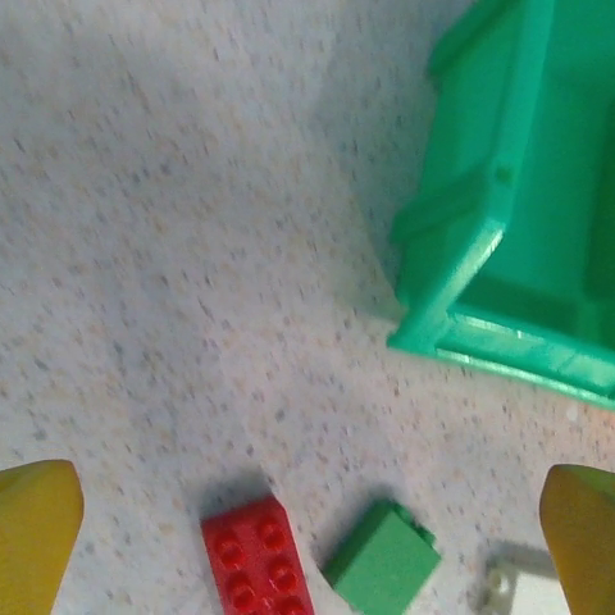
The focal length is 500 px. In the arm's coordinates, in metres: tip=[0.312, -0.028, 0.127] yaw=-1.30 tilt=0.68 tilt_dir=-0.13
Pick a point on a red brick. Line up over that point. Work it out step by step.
Red brick: at (255, 557)
Going straight down, the gripper lands at: (225, 431)
Gap right in the image ≈ 0.010 m
Gap up in the image ≈ -0.043 m
Image right, in the arm's axes = (cos(yaw), sin(yaw)) = (cos(-1.30), sin(-1.30)) = (0.267, -0.964)
Image up, in the arm's axes = (-sin(yaw), cos(yaw)) = (0.964, 0.267)
Move = gap right × image right + gap up × image up = 0.010 × (0.267, -0.964) + (-0.043) × (0.964, 0.267) = (-0.039, -0.021) m
New position = tip + move = (0.312, -0.028) + (-0.039, -0.021) = (0.273, -0.049) m
Length of the move = √((-0.039)² + (-0.021)²) = 0.044 m
Lined up before the move (within 0.02 m)? 0.044 ≥ 0.02, so no
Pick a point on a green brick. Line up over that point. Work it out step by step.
Green brick: at (381, 557)
Going straight down, the gripper lands at: (225, 431)
Gap right in the image ≈ 0.062 m
Gap up in the image ≈ -0.049 m
Image right, in the arm's axes = (cos(yaw), sin(yaw)) = (cos(-1.30), sin(-1.30)) = (0.267, -0.964)
Image up, in the arm's axes = (-sin(yaw), cos(yaw)) = (0.964, 0.267)
Move = gap right × image right + gap up × image up = 0.062 × (0.267, -0.964) + (-0.049) × (0.964, 0.267) = (-0.031, -0.073) m
New position = tip + move = (0.312, -0.028) + (-0.031, -0.073) = (0.281, -0.101) m
Length of the move = √((-0.031)² + (-0.073)²) = 0.079 m
Lined up before the move (within 0.02 m)? 0.079 ≥ 0.02, so no
